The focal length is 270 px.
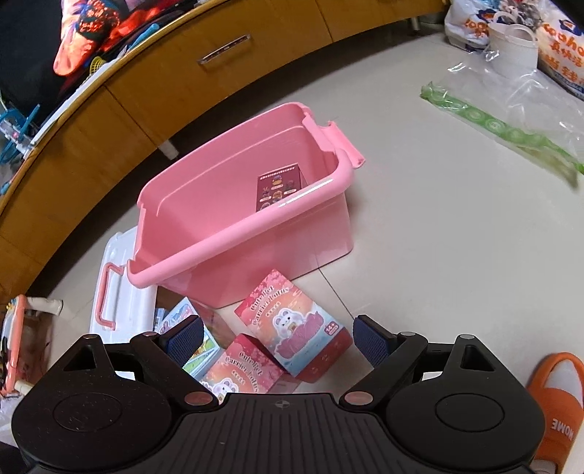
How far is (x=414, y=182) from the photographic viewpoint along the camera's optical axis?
386 millimetres

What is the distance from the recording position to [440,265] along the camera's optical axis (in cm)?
31.0

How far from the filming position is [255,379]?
0.262 metres

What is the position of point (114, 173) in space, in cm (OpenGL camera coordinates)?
(-40.7, 20.3, -56.6)

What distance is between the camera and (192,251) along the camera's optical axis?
0.258 meters

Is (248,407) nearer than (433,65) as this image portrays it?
Yes

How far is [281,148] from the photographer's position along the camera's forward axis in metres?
0.381

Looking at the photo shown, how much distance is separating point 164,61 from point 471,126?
648 mm

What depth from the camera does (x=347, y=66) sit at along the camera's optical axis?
2.196ft

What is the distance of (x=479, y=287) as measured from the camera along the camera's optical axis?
0.273m

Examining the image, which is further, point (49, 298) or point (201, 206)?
point (49, 298)

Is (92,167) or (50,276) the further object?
(50,276)

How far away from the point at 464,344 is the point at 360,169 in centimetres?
41.6

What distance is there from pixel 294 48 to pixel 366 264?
55.6 cm

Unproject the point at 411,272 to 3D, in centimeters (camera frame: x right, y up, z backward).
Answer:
(17.2, -2.3, -32.4)

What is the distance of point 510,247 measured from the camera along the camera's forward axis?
0.273 m

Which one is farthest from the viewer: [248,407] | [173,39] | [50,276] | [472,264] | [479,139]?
[50,276]

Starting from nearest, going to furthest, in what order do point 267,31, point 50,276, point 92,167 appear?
1. point 267,31
2. point 92,167
3. point 50,276

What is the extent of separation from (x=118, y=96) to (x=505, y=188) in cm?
76.4

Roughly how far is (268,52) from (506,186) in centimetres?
57.6

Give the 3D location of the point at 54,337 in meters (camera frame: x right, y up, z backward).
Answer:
(-0.697, -0.258, -0.600)

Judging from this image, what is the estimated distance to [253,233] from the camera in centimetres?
25.1

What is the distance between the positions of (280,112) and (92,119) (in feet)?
1.462
